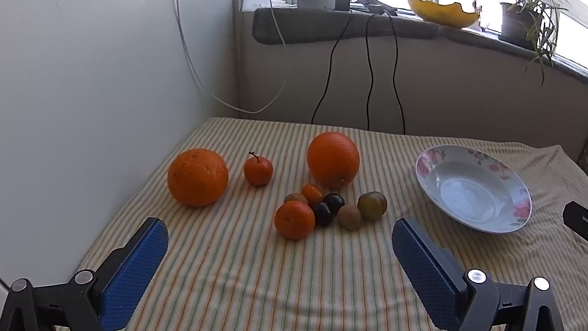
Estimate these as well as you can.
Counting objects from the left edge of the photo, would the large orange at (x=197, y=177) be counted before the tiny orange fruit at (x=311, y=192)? Yes.
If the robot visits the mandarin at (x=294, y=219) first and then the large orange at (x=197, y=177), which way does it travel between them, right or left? Left.
